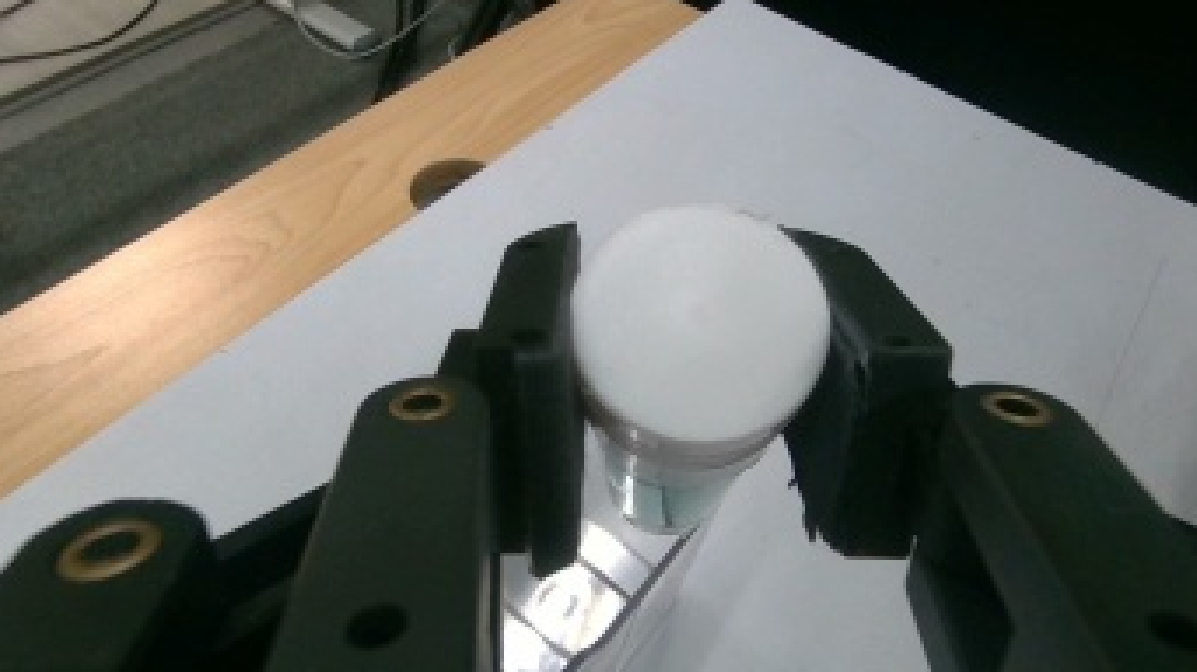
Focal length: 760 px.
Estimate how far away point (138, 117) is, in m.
1.289
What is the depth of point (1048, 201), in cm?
41.0
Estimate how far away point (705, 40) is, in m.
0.465
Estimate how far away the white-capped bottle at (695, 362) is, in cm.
9.2
